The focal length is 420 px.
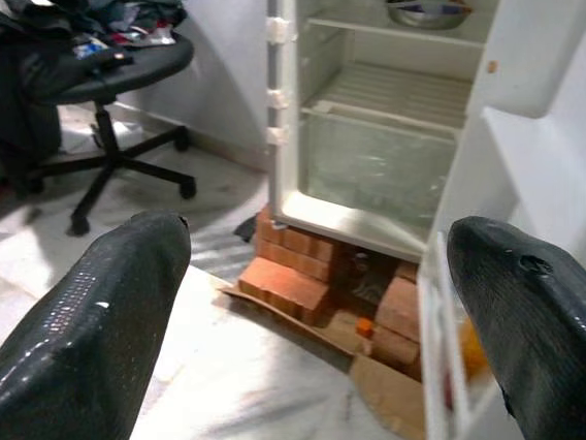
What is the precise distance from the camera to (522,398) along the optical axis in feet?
0.240

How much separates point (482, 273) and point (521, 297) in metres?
0.015

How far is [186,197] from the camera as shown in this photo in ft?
4.383

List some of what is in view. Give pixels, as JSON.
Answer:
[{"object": "clear drawer", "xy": [382, 173]}]

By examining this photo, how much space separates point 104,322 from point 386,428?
2.895 feet

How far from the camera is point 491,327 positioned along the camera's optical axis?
0.272 ft

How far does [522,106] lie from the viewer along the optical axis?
1.624 ft

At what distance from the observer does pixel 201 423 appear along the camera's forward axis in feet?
2.699

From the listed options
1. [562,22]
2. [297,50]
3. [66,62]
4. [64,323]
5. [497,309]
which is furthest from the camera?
[66,62]

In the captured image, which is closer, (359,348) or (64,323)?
(64,323)

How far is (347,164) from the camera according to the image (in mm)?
896

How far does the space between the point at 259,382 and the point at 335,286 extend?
0.290 metres

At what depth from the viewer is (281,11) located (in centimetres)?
69.7

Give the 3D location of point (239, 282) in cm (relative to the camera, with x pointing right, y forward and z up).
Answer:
(-13.1, 102.7, -15.3)

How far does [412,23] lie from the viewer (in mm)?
701

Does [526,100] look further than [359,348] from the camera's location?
No

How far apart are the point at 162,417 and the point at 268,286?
0.350 m

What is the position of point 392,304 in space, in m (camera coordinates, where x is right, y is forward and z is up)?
(0.195, 0.823, -0.165)
